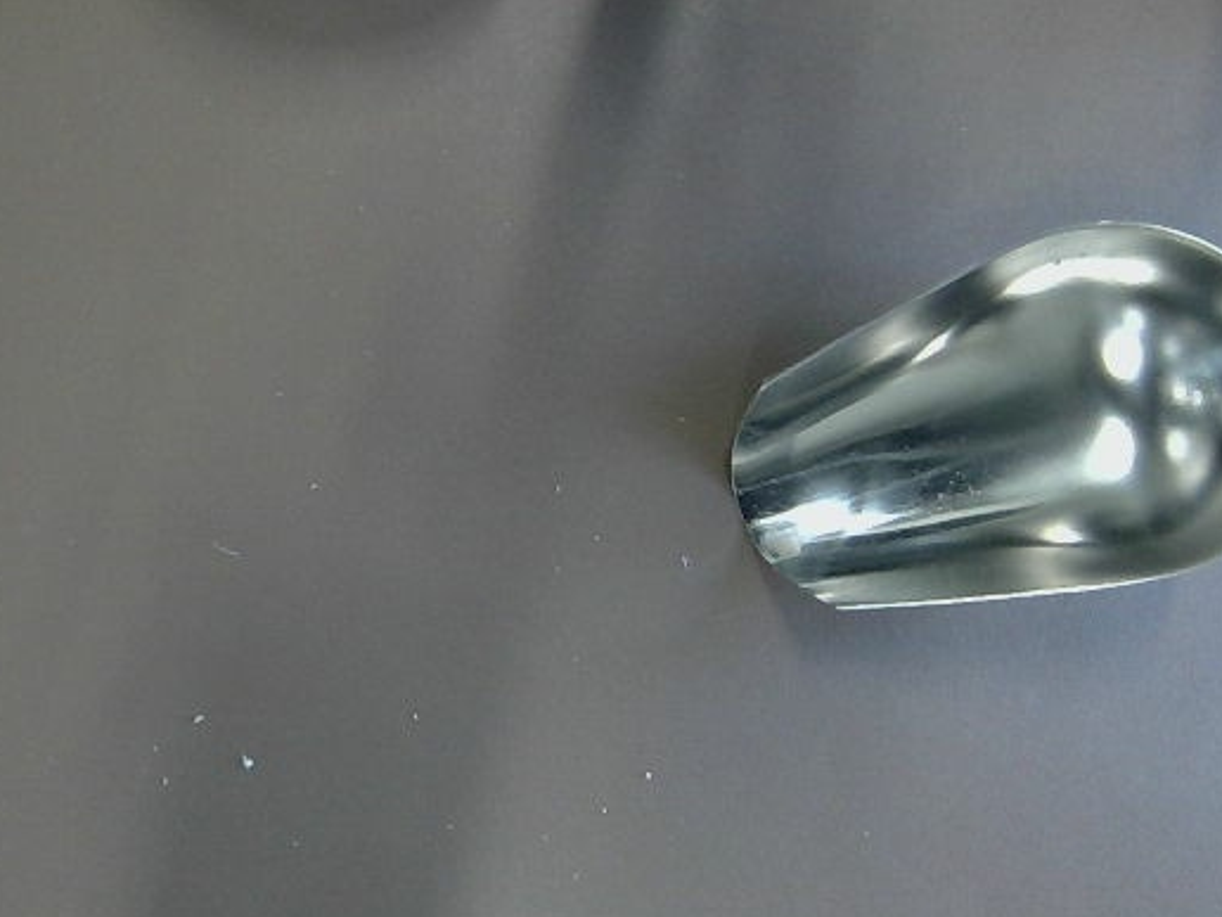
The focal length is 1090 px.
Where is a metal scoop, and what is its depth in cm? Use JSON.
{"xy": [1021, 432], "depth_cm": 31.3}
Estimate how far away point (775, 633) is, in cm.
33.0
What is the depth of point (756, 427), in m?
0.33
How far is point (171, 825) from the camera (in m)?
0.33
